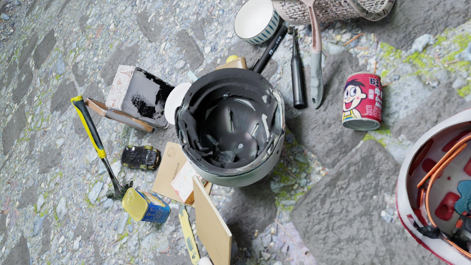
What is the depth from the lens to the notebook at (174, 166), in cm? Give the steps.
Edges: (159, 167), (212, 185)
Real size parallel to the image plane ~ 14.9 cm
Size in the image = sqrt((212 - 159)**2 + (185 - 167)**2) = 56 px
Focal length ~ 340 px
Depth = focal length * real size / size in the image = 340 * 14.9 / 56 = 90.5 cm
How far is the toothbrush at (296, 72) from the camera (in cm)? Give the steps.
Edges: (293, 26), (300, 109)
Real size parallel to the image plane ~ 18.7 cm
Size in the image = sqrt((300 - 293)**2 + (109 - 26)**2) = 83 px
Depth = focal length * real size / size in the image = 340 * 18.7 / 83 = 76.6 cm
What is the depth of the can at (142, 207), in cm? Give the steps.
Edges: (121, 200), (169, 213)
Real size parallel to the image plane ~ 12.9 cm
Size in the image = sqrt((169 - 121)**2 + (213 - 200)**2) = 50 px
Depth = focal length * real size / size in the image = 340 * 12.9 / 50 = 87.7 cm
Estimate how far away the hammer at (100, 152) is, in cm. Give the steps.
Edges: (82, 96), (121, 199)
Real size parallel to the image plane ~ 31.7 cm
Size in the image = sqrt((121 - 82)**2 + (199 - 96)**2) = 110 px
Depth = focal length * real size / size in the image = 340 * 31.7 / 110 = 98.0 cm
